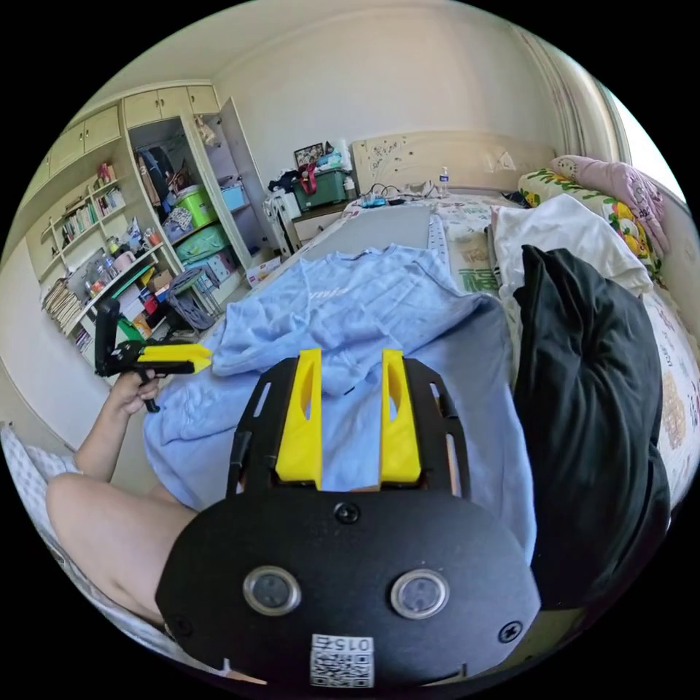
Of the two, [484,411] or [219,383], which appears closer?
[484,411]

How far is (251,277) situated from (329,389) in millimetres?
2737

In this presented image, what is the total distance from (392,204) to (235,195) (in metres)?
2.548

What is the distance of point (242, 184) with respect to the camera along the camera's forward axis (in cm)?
235.3

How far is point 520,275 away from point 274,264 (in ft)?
9.004

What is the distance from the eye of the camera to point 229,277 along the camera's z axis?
8.618 ft

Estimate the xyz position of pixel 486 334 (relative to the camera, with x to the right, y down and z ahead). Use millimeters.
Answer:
(234, -38, 314)

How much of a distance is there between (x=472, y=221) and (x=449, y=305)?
995 mm

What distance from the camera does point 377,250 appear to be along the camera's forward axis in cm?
72.5

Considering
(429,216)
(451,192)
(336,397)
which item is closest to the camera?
(336,397)

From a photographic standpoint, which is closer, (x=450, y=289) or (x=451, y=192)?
(x=450, y=289)

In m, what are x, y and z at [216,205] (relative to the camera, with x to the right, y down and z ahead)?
(-1.819, -2.023, 1.960)

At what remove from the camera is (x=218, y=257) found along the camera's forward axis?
2.446 metres

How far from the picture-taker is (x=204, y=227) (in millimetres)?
2100

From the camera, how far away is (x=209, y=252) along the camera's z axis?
7.388ft

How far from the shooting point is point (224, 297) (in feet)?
8.564

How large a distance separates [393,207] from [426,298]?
166.1cm

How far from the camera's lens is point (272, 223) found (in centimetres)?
228.8

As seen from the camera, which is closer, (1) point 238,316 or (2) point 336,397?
(2) point 336,397

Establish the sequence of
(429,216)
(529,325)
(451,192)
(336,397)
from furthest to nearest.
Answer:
(451,192)
(429,216)
(336,397)
(529,325)

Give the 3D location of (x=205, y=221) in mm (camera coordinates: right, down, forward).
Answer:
(-2051, -1887, 2079)

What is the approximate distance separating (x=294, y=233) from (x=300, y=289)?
7.351 ft

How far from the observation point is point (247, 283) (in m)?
2.748
